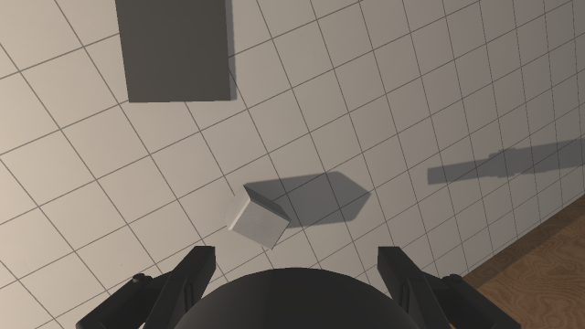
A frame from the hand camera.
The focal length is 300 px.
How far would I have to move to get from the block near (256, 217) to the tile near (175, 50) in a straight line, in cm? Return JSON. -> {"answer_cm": 12.3}
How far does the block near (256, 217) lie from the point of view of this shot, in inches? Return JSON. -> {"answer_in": 8.2}
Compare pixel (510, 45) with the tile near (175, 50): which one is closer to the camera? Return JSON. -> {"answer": "tile near (175, 50)"}
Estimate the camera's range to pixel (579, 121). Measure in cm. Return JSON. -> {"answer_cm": 34.2}
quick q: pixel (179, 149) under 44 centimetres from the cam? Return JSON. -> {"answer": true}
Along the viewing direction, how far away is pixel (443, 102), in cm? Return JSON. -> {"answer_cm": 27.7}
